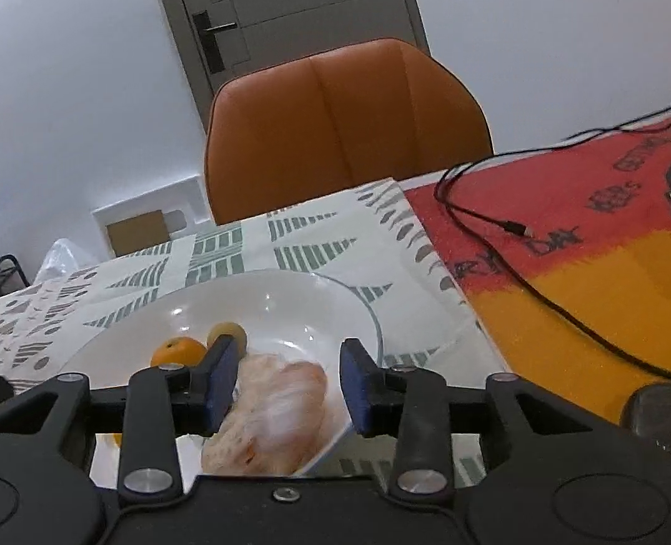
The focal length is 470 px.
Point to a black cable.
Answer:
[523,273]

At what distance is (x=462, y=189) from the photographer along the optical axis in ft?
1.54

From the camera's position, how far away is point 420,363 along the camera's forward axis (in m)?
0.26

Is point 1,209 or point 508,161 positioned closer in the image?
point 508,161

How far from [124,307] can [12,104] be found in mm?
1618

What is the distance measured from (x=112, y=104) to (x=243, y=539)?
70.42 inches

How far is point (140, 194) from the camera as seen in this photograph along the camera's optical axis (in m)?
1.65

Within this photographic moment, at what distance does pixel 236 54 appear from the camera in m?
1.50

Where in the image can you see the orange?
(178,353)

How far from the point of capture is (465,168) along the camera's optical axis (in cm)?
51.7

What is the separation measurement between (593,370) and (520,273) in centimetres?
10.9

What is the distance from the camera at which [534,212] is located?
0.39 metres

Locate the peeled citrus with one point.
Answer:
[273,414]

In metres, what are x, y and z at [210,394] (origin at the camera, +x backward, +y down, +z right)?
(-0.098, 0.027, -0.027)

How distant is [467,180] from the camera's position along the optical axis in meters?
0.49

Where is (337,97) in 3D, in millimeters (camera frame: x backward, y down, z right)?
(-764, -300, 6)

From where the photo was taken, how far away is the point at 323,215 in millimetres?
485

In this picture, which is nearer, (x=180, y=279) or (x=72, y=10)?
(x=180, y=279)

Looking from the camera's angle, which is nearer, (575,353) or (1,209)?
(575,353)

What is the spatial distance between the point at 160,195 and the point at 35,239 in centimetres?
62.3
